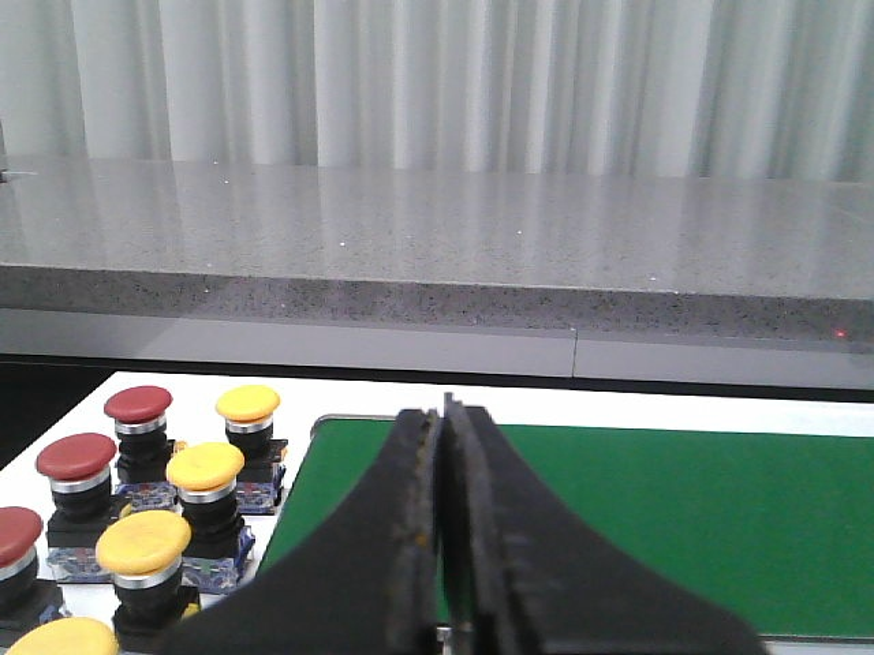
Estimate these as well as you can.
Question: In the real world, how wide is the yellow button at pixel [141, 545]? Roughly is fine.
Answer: 37 millimeters

